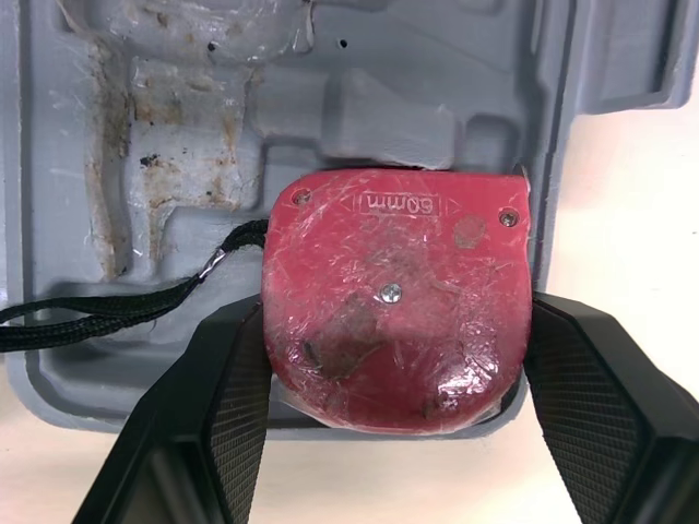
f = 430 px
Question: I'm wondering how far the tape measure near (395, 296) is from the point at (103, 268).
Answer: Close to 2.6 inches.

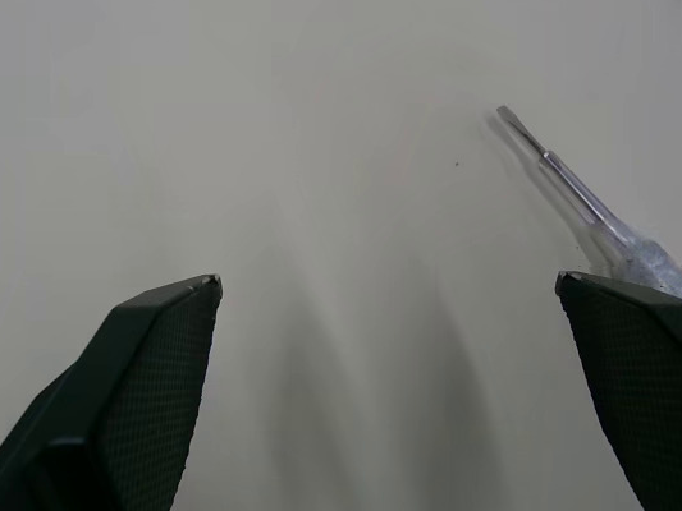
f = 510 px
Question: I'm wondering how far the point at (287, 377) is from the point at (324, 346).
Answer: Close to 0.5 inches.

